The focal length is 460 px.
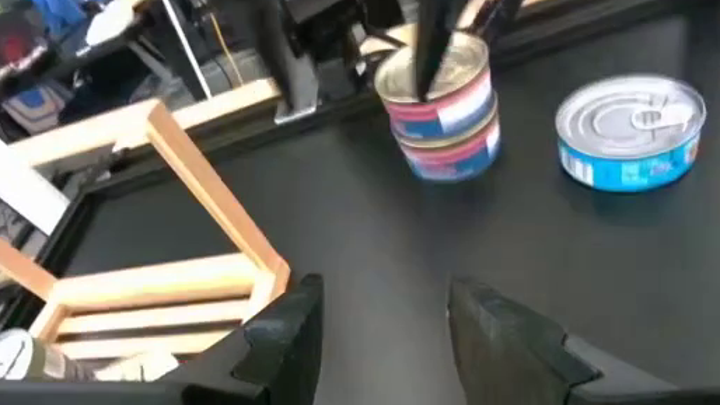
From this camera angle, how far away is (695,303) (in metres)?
0.238

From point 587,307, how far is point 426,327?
0.305 ft

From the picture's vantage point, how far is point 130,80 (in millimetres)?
2248

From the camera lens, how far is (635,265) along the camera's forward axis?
0.263 meters

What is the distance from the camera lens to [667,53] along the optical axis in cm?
37.8

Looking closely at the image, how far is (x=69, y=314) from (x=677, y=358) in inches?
18.90

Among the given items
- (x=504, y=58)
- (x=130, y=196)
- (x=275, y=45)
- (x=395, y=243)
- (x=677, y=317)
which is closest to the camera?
(x=275, y=45)

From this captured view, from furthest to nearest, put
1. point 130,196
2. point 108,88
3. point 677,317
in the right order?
point 108,88 > point 130,196 > point 677,317

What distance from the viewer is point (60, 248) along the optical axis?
511 mm

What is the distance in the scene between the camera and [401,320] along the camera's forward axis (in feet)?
0.964

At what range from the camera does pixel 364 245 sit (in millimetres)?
352

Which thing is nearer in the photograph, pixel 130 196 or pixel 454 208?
pixel 454 208

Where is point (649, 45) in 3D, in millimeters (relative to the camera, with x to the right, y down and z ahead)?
(247, -134, 394)

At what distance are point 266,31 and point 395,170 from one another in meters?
0.243

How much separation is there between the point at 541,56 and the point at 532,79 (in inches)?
1.39

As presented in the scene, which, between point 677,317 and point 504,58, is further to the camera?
point 504,58

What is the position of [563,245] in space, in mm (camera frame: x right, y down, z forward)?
(129, 28, 289)

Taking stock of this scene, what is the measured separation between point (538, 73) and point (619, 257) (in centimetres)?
21.4

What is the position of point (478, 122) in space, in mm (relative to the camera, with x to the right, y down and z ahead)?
(85, -57, 330)

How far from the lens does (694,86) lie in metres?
0.343

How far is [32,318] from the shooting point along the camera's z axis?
0.442 meters

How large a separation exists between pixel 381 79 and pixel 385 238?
122 millimetres

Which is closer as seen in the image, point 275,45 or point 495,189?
point 275,45
